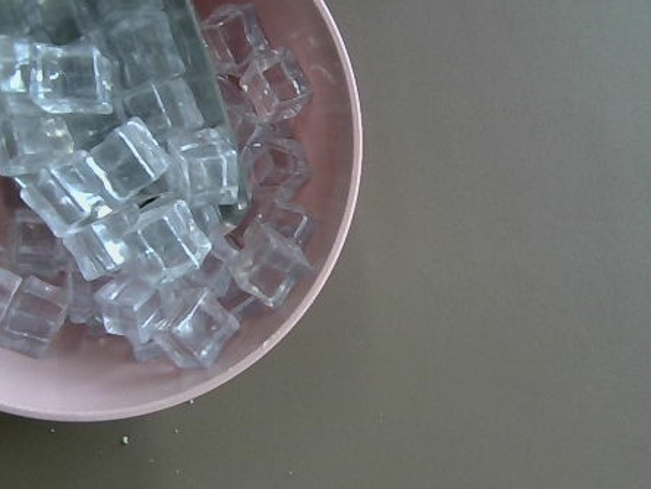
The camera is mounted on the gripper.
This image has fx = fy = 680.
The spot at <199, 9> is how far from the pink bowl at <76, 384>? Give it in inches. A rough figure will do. 6 inches
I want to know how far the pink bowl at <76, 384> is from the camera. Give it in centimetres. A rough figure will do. 26 centimetres
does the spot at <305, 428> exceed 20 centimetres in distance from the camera yes
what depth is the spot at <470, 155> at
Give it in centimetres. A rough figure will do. 35 centimetres
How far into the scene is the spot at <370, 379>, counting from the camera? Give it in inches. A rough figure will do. 14 inches
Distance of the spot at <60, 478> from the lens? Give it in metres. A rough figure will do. 0.33 metres
